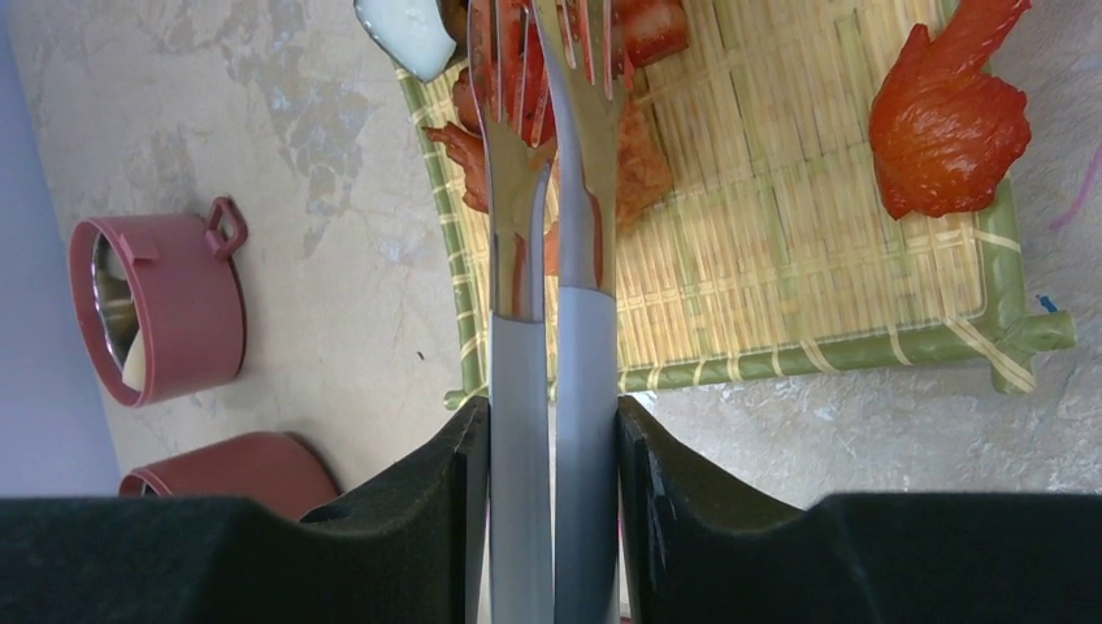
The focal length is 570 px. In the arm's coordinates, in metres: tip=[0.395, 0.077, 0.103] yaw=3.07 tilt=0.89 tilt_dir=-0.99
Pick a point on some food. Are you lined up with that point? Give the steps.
Food: at (950, 135)
Where the gripper would land if lowered vertically: (682, 365)
Error right in the image ≈ 0.079 m
Error up in the image ≈ 0.072 m
Image right, in the arm's axes = (cos(yaw), sin(yaw)) = (cos(3.07), sin(3.07)) = (-0.997, 0.072)
Image up, in the arm's axes = (-sin(yaw), cos(yaw)) = (-0.072, -0.997)
Move = error right × image right + error up × image up = 0.079 × (-0.997, 0.072) + 0.072 × (-0.072, -0.997) = (-0.084, -0.066) m
Target = tip + move = (0.395, 0.077) + (-0.084, -0.066) = (0.311, 0.011) m
Distance to move = √((-0.084)² + (-0.066)²) = 0.107 m
Lined up (within 0.02 m)? 0.107 ≥ 0.02, so no
